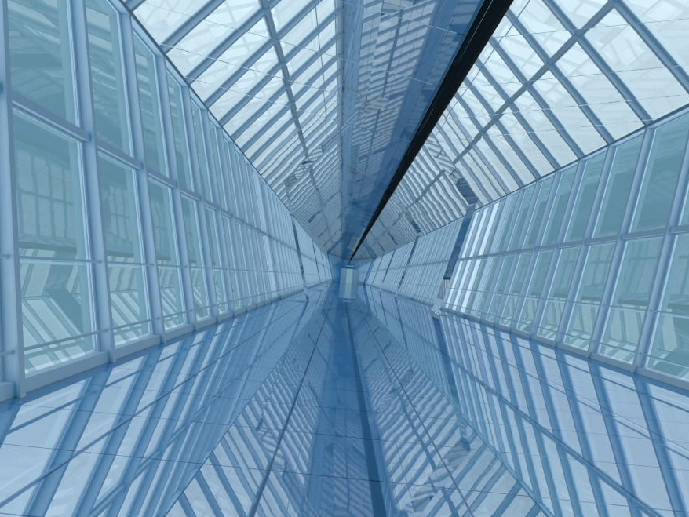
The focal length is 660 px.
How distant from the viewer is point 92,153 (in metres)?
7.25

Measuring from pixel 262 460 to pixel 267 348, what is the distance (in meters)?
5.51

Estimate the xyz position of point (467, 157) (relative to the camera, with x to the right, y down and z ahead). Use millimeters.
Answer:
(2766, -2209, 14946)

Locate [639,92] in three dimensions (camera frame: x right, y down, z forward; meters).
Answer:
(4.62, -2.51, 10.09)

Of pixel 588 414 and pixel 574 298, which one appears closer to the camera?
pixel 588 414

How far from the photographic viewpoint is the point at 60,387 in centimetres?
567

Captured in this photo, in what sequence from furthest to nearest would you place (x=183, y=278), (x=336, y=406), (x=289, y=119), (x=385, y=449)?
(x=289, y=119), (x=183, y=278), (x=336, y=406), (x=385, y=449)

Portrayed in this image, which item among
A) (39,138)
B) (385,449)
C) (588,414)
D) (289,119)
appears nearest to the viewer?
(385,449)

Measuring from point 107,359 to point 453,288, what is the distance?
1961cm

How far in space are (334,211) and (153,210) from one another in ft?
33.6

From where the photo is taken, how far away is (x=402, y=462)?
4461 mm

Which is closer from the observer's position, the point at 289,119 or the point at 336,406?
the point at 336,406

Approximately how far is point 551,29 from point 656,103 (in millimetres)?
5573

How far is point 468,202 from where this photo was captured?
87.2 feet

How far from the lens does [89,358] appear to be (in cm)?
670

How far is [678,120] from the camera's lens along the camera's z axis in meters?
35.9

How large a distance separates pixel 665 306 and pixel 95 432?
31102mm

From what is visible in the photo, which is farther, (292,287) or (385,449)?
(292,287)

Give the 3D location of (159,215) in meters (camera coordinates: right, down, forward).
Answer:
(-6.49, -1.50, 23.94)

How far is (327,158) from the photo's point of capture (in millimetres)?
17340

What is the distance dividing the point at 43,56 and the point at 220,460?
3620 cm

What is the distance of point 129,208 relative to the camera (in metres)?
25.2

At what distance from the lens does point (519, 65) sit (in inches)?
309
